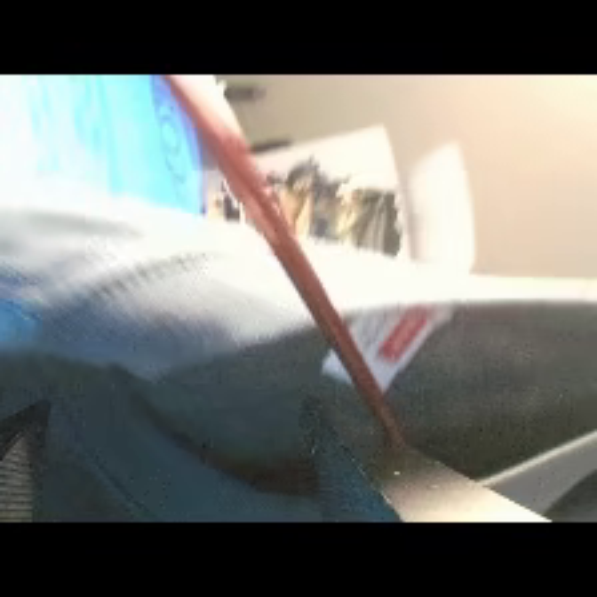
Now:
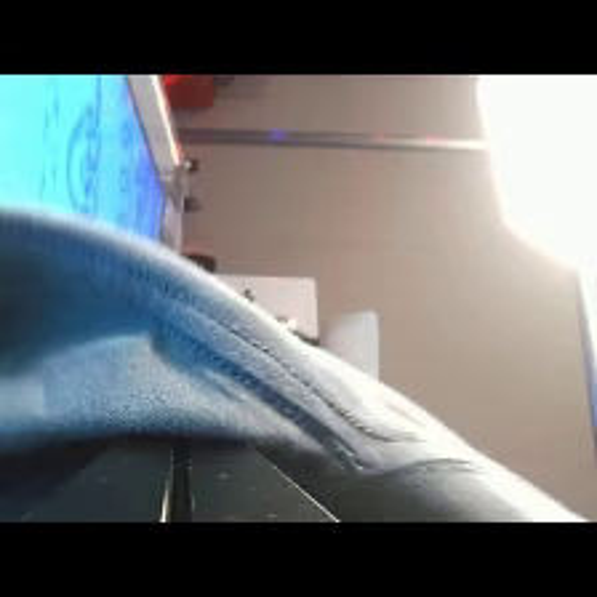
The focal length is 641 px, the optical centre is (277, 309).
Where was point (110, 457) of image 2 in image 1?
on the gripper
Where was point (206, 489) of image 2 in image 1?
on the gripper
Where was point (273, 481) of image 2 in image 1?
on the gripper
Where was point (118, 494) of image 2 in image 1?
on the gripper
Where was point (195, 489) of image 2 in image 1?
on the gripper
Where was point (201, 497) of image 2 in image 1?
on the gripper
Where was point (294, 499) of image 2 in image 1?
on the gripper
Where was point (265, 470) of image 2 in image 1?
on the gripper
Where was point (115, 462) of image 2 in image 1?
on the gripper
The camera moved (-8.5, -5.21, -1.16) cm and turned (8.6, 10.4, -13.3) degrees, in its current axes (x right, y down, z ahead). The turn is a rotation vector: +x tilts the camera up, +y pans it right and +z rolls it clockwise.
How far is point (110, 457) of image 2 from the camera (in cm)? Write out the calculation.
Same point in image 1: it moves with the camera, so can't triangulate
Depth by eye ≈ 12.3 cm
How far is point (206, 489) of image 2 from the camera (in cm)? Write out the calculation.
Same point in image 1: it moves with the camera, so can't triangulate
Depth by eye ≈ 11.1 cm
